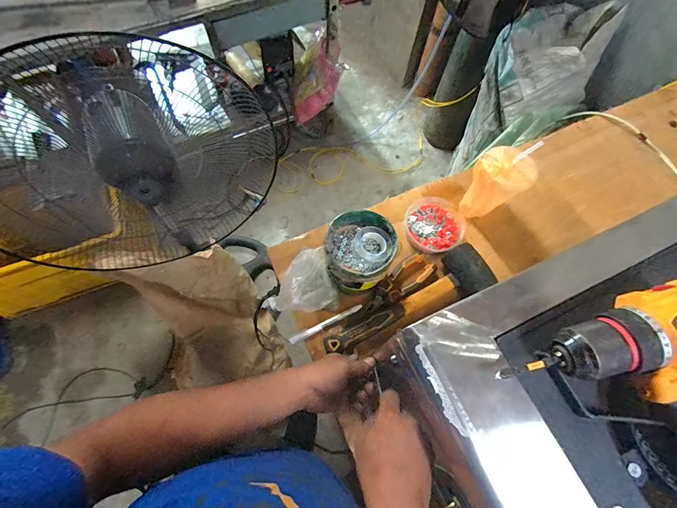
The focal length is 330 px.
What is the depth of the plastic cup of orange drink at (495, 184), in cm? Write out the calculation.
Edge pixels: (460, 213), (543, 141)
True span: about 20.5 cm
Span in pixels = sqrt((543 - 460)^2 + (213 - 141)^2) = 110 px
Depth = focal length * true span / span in pixels = 330 * 20.5 / 110 = 61.5 cm
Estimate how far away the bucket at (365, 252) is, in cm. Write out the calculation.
Edge pixels: (352, 211), (352, 294)
True span: about 14.2 cm
Span in pixels = 294 - 211 = 83 px
Depth = focal length * true span / span in pixels = 330 * 14.2 / 83 = 56.5 cm
